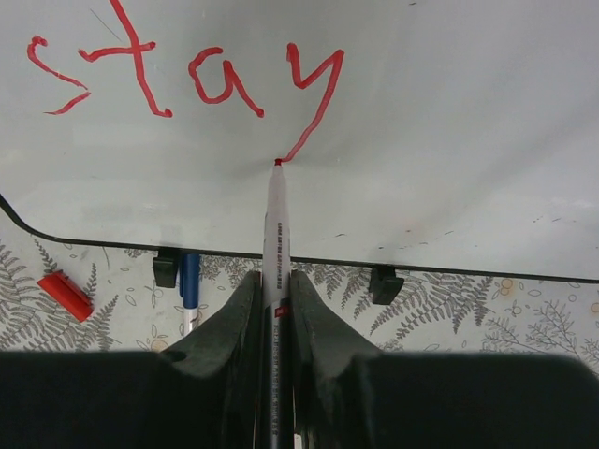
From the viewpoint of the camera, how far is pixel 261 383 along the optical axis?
99 millimetres

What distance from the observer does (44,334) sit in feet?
0.933

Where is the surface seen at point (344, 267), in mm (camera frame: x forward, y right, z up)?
(303, 33, -32)

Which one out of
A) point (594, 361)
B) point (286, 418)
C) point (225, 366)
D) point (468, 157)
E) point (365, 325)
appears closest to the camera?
point (225, 366)

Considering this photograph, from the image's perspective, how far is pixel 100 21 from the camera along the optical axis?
5.08 inches

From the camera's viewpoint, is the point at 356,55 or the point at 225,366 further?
the point at 356,55

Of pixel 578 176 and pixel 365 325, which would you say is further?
pixel 365 325

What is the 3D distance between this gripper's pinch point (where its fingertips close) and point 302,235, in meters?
0.101

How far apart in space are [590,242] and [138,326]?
0.304 metres

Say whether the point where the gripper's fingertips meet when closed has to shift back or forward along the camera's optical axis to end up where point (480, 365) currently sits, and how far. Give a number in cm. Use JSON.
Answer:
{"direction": "back", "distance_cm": 11.6}

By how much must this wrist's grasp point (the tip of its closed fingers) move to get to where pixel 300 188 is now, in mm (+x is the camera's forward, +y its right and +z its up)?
(59, 9, 38)

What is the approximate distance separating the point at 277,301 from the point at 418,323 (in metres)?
0.223

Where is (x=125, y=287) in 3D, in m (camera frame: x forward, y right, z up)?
(0.287, -0.126, -0.046)

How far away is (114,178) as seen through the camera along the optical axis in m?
0.202

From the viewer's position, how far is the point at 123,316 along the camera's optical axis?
0.948ft

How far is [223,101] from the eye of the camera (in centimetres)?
15.9

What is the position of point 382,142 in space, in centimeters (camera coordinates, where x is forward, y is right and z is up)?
(17.8, 3.6, 3.5)

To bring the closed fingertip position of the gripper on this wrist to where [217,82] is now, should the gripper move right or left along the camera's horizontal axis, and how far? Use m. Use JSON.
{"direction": "left", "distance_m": 0.022}

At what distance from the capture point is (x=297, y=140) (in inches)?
6.99

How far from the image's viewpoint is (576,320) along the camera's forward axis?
32.8 centimetres

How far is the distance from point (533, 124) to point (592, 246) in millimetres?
132

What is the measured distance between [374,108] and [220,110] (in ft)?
0.202

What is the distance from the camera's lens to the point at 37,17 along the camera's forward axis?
0.128 m

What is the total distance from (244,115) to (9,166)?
126mm

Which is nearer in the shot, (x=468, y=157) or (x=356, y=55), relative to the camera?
(x=356, y=55)

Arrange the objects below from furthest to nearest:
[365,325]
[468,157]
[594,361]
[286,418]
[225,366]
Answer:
[594,361] → [365,325] → [468,157] → [286,418] → [225,366]

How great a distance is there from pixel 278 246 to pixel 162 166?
0.275ft
